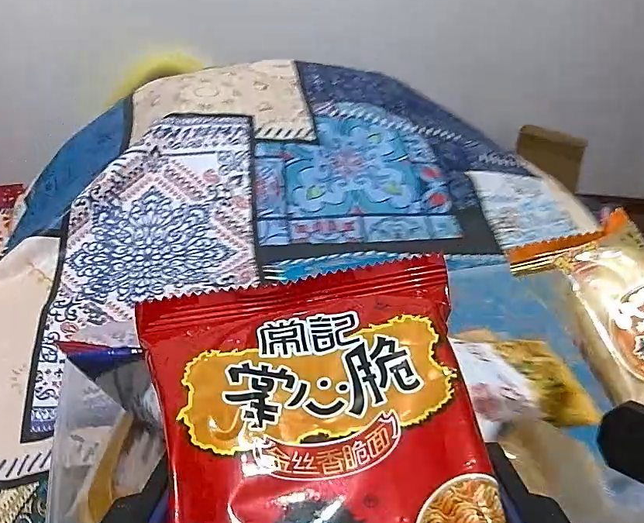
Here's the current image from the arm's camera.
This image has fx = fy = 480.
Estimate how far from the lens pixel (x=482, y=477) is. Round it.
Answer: 9 centimetres
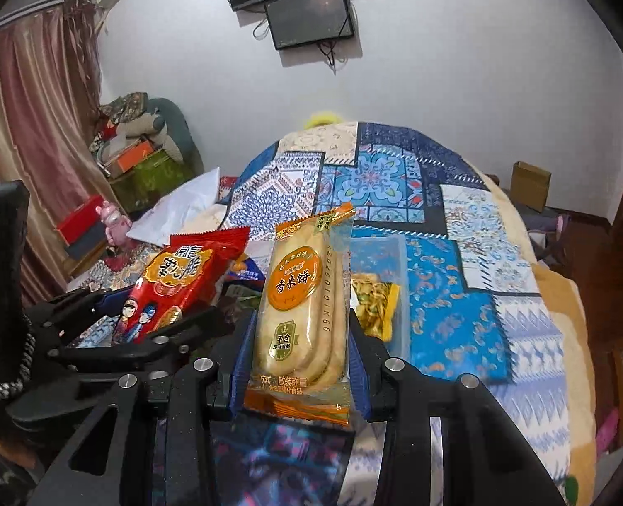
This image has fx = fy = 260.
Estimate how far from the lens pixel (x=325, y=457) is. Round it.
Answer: 15 centimetres
